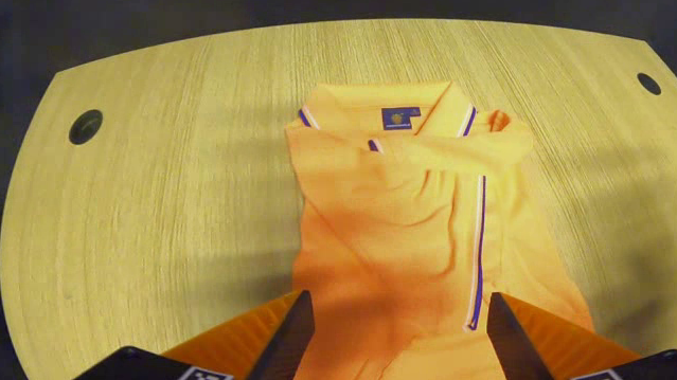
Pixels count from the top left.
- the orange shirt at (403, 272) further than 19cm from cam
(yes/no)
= Yes
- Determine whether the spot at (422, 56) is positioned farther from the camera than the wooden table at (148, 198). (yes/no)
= Yes
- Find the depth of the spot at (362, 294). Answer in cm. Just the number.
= 25.7
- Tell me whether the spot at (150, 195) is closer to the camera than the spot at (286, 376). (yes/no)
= No
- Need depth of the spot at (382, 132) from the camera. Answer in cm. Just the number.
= 32.6
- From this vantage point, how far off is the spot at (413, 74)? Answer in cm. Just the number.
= 37.1
